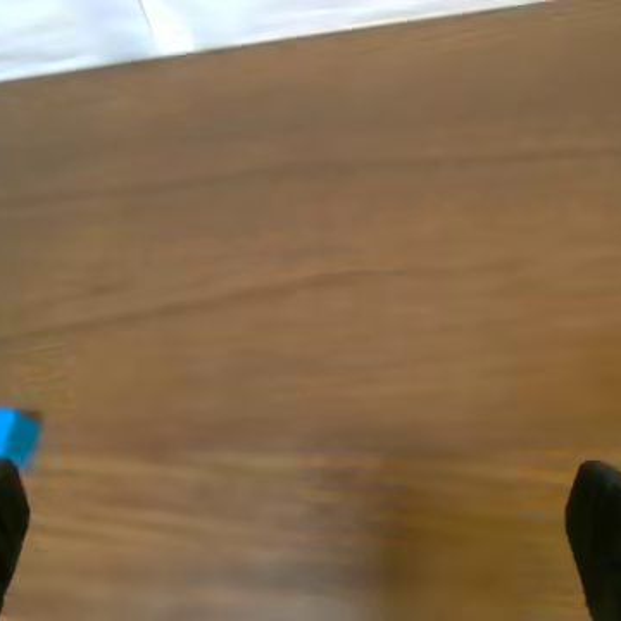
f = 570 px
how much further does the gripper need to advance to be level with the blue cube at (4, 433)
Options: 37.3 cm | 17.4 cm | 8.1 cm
17.4 cm
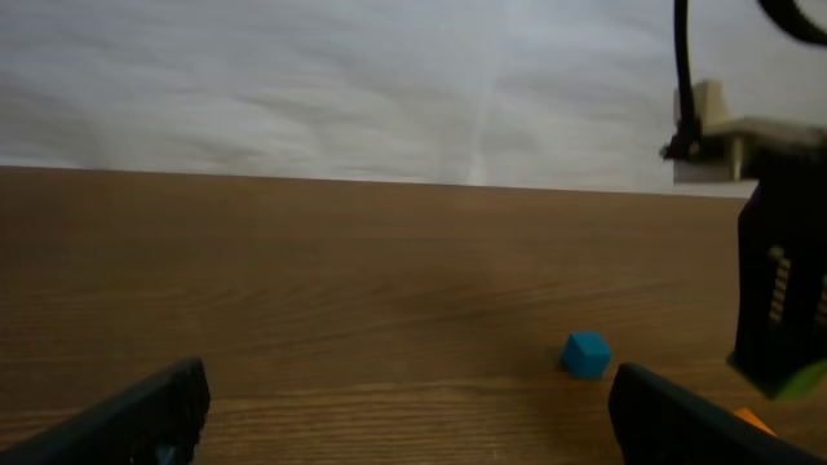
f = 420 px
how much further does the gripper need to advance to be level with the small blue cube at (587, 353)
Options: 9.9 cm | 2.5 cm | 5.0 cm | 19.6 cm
19.6 cm
